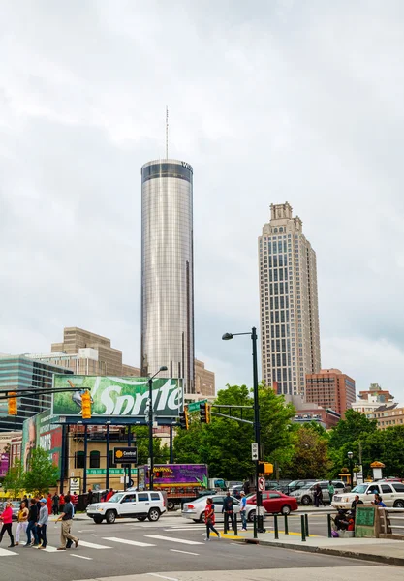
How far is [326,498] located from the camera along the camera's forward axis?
2169 inches

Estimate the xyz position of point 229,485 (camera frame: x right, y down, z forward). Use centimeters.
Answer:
(308, 2218, 7975)

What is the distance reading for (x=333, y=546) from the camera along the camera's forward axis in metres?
24.0

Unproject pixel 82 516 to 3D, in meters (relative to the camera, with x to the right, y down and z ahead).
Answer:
(-8.85, 16.80, 52.12)

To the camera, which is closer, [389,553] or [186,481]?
[389,553]

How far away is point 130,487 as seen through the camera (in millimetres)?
69312

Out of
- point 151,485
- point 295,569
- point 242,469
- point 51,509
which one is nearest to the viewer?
point 295,569

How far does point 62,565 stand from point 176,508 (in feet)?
132

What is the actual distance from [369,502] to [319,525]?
789cm

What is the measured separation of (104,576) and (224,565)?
4096 millimetres

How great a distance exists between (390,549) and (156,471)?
34115 millimetres

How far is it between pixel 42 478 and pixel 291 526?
46.8 metres

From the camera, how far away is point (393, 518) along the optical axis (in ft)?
88.3

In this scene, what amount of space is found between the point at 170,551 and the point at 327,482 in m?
36.5

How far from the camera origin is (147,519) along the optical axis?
44219mm

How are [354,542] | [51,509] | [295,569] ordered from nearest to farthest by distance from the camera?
[295,569] → [354,542] → [51,509]

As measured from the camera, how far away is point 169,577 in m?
17.0

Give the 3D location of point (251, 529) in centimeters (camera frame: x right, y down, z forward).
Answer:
(243, 1175, 3453)

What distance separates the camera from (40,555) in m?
23.6

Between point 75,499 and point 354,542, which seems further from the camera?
point 75,499

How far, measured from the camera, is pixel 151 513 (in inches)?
1661

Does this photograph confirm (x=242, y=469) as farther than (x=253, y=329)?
Yes

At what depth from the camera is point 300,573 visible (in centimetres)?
1780
